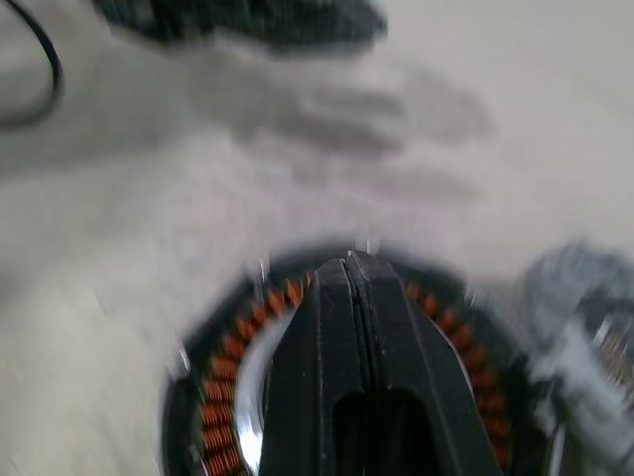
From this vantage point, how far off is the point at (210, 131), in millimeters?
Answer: 205 mm
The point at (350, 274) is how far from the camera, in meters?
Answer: 0.08 m
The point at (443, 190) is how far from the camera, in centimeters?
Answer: 18 cm
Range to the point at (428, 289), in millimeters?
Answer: 116 mm
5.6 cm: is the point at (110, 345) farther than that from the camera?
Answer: yes
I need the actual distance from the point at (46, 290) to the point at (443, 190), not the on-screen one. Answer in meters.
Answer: 0.17 m
